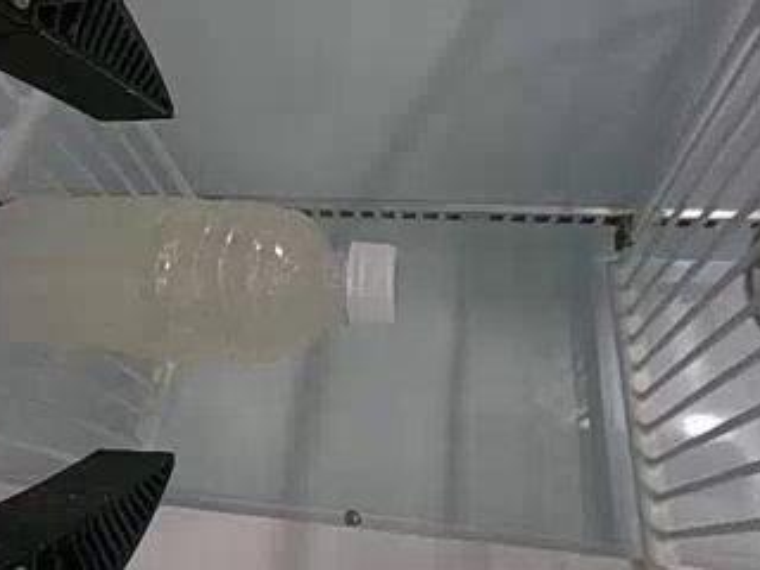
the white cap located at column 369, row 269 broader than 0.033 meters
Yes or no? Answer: no
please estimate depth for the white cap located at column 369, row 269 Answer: 17.9 centimeters
